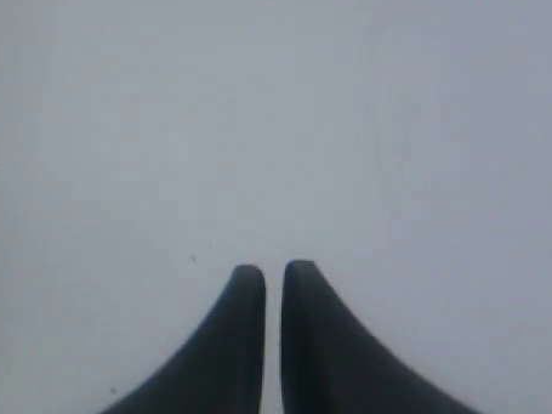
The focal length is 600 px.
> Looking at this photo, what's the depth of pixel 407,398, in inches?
Approximately 2.8 inches
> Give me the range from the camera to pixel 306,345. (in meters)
Approximately 0.088 meters
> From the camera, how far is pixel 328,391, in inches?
Approximately 2.8 inches
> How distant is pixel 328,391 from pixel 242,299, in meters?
Approximately 0.029 meters
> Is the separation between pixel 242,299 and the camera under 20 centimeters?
Yep
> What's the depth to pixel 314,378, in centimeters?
Approximately 7.9 centimeters
